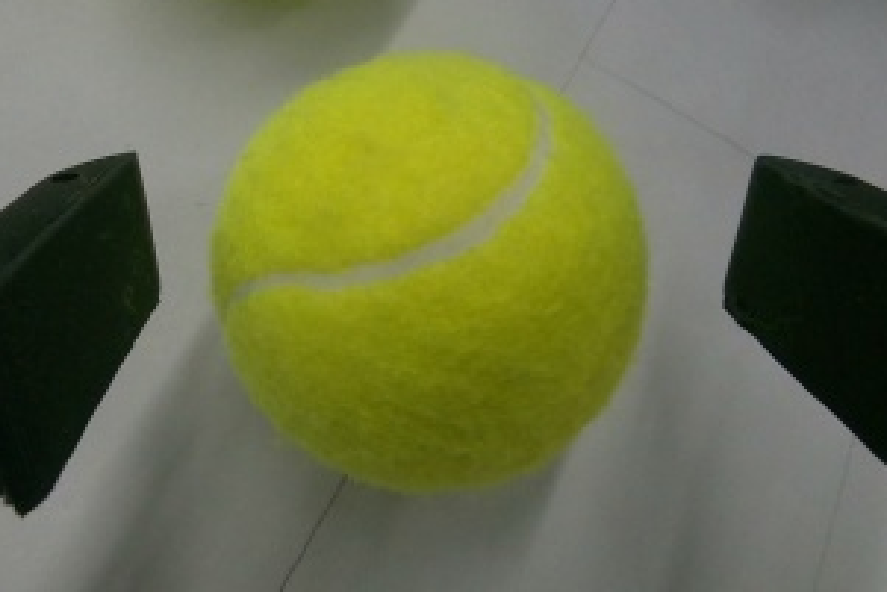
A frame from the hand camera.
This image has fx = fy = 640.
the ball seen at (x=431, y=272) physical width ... 5.9 centimetres.
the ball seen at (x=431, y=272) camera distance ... 7.2 centimetres.
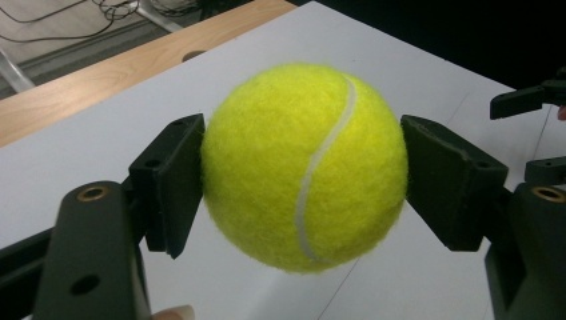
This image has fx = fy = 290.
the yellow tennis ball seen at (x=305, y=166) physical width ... 6.5 centimetres.
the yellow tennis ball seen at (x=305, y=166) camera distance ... 7.8 centimetres.
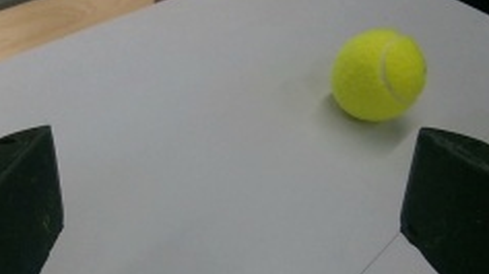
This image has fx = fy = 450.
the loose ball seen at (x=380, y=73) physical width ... 6.4 centimetres.
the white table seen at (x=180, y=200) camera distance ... 27.9 centimetres.
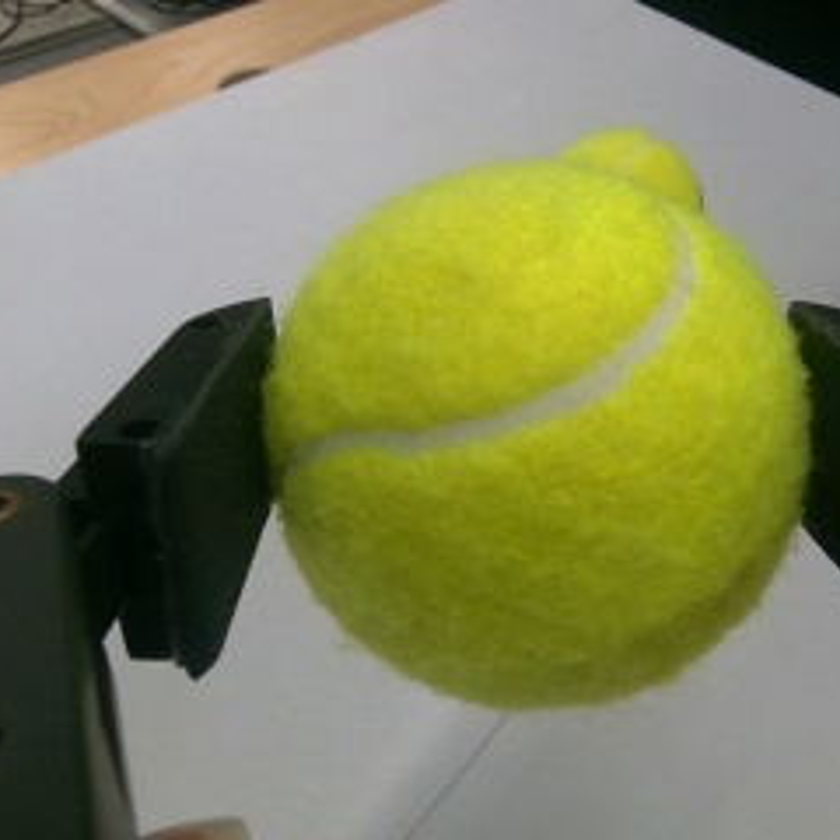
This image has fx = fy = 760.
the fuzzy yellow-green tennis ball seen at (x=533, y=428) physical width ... 6.4 centimetres.
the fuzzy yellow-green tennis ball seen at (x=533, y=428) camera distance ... 7.6 centimetres.
